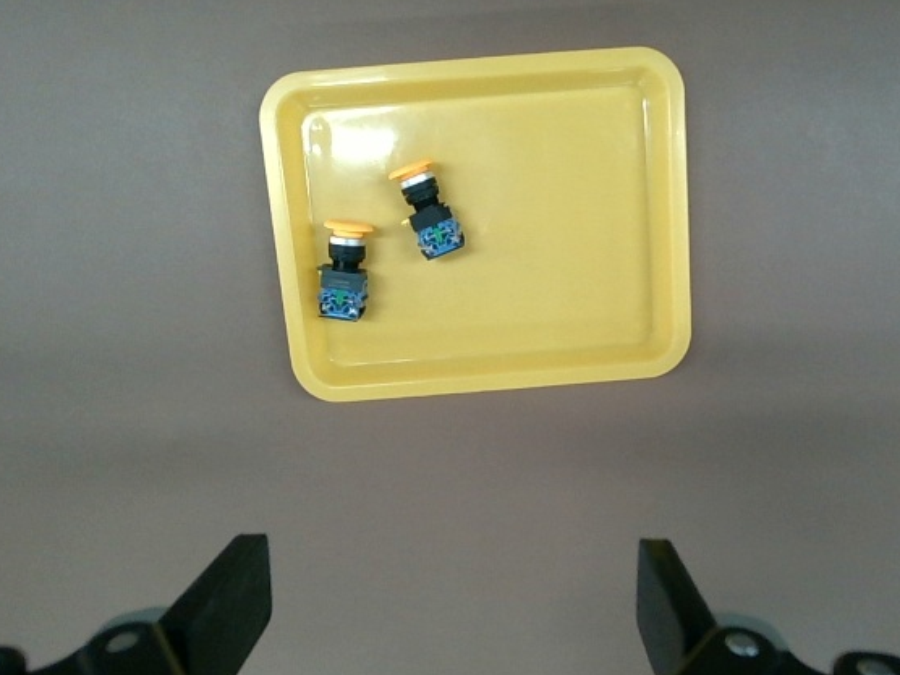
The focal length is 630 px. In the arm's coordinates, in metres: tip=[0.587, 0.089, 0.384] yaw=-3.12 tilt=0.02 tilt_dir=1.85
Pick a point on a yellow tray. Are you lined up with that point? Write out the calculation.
Yellow tray: at (556, 148)
Where the gripper would land: (482, 334)
Offset right in the image: about 0.063 m
Offset up in the image: about 0.157 m
Image right, in the arm's axes = (cos(yaw), sin(yaw)) = (cos(-3.12), sin(-3.12)) = (-1.000, -0.022)
Image up, in the arm's axes = (-sin(yaw), cos(yaw)) = (0.022, -1.000)
Move = offset right * image right + offset up * image up = 0.063 * (-1.000, -0.022) + 0.157 * (0.022, -1.000) = (-0.060, -0.158) m
Target = tip + move = (0.587, 0.089) + (-0.060, -0.158) = (0.527, -0.069) m
Distance to move = sqrt((-0.060)^2 + (-0.158)^2) = 0.169 m
Lined up (within 0.02 m)? 0.169 >= 0.02, so no
